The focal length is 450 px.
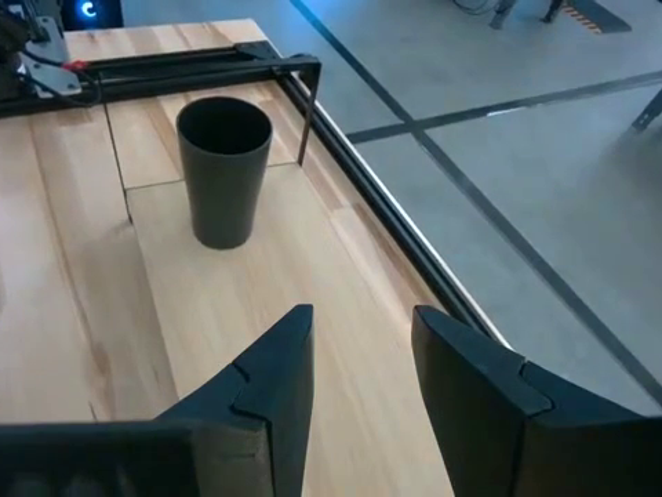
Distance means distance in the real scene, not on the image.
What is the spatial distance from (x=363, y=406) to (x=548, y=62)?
10.566ft

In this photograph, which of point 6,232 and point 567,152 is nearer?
point 6,232

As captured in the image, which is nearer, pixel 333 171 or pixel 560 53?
pixel 333 171

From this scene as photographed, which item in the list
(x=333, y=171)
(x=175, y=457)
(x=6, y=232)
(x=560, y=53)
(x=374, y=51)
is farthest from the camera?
(x=560, y=53)

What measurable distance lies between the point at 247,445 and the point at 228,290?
1.296 feet

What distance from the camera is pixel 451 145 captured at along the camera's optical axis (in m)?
2.172

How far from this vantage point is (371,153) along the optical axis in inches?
78.91

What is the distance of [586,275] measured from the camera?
180.1cm

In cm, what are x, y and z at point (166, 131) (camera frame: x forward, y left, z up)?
(60.7, 22.2, 15.7)

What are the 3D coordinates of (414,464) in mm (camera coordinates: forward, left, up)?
(380, -71, -183)

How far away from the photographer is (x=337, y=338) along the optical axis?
43.9cm

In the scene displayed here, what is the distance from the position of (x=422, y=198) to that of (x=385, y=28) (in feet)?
4.917

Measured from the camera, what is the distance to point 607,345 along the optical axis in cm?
160.3

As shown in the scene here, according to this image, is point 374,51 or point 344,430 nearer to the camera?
point 344,430

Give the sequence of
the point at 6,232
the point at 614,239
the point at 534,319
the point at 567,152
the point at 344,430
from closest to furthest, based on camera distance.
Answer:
1. the point at 344,430
2. the point at 6,232
3. the point at 534,319
4. the point at 614,239
5. the point at 567,152

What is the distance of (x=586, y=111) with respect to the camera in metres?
2.639

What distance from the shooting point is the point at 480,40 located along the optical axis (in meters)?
2.976

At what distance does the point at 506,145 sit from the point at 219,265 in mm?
2141

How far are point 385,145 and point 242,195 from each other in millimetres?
1759

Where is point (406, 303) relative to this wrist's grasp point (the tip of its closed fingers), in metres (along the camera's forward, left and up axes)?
(0.404, -0.074, -0.044)

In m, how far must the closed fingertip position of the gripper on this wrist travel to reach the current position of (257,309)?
0.330

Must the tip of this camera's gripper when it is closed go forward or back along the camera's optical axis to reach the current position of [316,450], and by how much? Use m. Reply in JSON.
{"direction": "forward", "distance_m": 0.261}

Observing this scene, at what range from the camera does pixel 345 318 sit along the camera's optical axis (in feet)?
1.481

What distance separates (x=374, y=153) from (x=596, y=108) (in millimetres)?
1602

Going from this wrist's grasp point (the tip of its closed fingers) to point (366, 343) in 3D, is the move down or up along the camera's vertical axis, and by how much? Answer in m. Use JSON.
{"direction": "down", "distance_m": 0.075}

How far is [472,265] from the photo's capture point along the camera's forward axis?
1.712 metres

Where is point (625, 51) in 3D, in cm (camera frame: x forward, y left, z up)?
(329.6, -218.1, 145.6)
